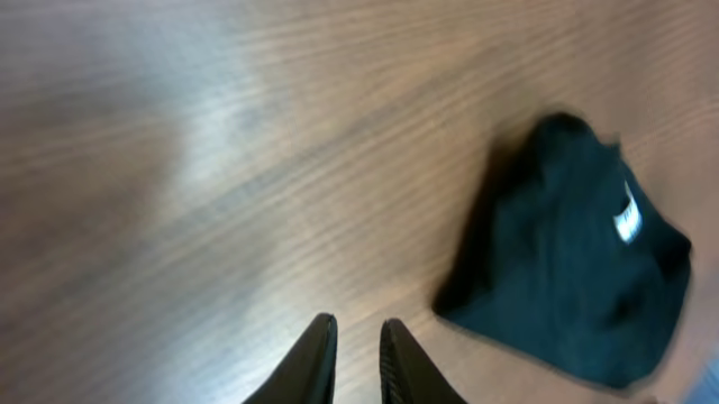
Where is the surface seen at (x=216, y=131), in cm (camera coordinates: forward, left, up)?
(16.3, 6.5, 3.2)

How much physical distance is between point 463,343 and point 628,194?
0.574 ft

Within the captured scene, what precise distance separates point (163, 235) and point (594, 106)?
33.2cm

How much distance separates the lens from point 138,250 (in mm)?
155

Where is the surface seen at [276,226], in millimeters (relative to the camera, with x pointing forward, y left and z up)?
(183, 42, -12)

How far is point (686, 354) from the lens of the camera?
1.640ft

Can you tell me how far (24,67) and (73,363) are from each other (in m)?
0.116

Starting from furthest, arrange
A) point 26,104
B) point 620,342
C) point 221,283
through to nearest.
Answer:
point 620,342 > point 221,283 > point 26,104

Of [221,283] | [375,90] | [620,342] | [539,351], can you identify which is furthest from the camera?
[620,342]

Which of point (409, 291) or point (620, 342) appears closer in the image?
point (409, 291)

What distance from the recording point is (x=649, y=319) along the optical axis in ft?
1.119

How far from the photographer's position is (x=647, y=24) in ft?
1.065

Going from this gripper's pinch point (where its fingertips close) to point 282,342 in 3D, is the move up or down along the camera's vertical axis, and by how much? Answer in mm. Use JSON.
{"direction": "down", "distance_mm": 41}

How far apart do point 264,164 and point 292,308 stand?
7.8 centimetres

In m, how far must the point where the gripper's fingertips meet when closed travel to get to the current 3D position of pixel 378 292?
0.128

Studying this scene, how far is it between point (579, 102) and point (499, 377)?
232 mm

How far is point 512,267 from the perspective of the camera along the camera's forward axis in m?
0.238

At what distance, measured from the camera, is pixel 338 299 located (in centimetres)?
20.8

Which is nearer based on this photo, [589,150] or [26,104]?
[26,104]

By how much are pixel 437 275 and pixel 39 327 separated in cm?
20.4

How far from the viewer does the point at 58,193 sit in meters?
0.138

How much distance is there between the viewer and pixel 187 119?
0.156 metres

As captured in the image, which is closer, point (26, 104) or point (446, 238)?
point (26, 104)

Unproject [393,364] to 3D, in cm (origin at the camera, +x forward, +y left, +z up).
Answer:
(7.5, -0.7, -3.3)

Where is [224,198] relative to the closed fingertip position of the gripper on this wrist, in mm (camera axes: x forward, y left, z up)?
(74, 62, 36)

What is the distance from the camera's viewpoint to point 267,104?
17.2 centimetres

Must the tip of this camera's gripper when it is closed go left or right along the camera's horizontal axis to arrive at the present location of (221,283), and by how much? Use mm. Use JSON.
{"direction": "left", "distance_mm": 66}
